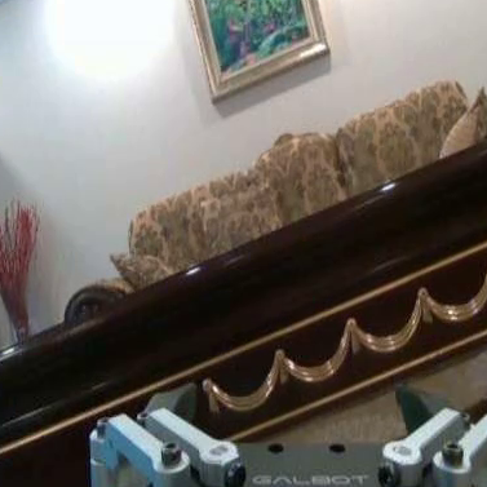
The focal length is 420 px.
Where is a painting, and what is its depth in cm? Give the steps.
Pixel: (259, 22)
Edge pixels: (197, 30), (315, 0)
Size in pixels = sqrt((315 - 197)^2 + (30 - 0)^2) = 122 px
Physical size: about 77.6 cm
Depth = focal length * physical size / size in pixels = 420 * 77.6 / 122 = 267.1 cm
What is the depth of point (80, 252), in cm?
271.7
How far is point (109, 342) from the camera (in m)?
0.619
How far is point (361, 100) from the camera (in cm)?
266.4
